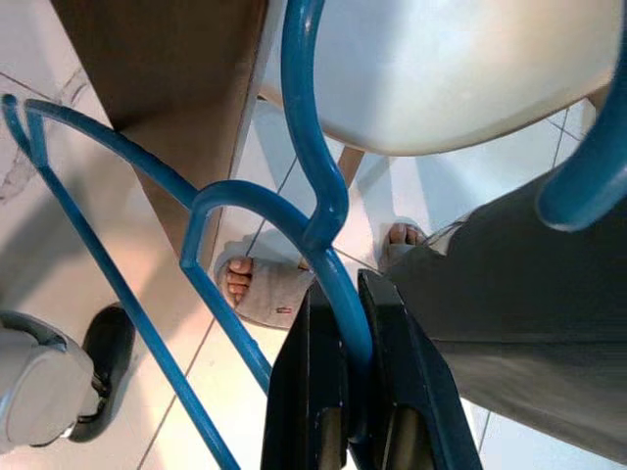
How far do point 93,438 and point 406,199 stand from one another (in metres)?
0.640

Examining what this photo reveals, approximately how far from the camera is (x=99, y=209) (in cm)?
62.7

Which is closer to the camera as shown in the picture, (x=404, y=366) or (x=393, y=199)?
(x=404, y=366)

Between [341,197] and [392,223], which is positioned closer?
[341,197]

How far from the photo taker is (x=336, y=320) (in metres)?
0.076

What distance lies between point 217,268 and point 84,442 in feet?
0.976

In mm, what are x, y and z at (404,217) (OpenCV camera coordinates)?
(182, -21, 767)

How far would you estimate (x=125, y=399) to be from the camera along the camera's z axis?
0.592 meters

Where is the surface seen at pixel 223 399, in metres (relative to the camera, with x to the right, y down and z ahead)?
(-0.133, 0.267, 0.619)

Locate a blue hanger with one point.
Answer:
[313,147]

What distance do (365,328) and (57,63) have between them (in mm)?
778

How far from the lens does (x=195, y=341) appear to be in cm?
62.7

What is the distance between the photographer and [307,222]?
0.075 m

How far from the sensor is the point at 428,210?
78.4cm

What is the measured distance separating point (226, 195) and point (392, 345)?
46 mm

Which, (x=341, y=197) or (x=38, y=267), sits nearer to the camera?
(x=341, y=197)

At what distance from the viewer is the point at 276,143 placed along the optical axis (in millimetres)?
723

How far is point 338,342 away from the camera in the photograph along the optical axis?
0.073 meters
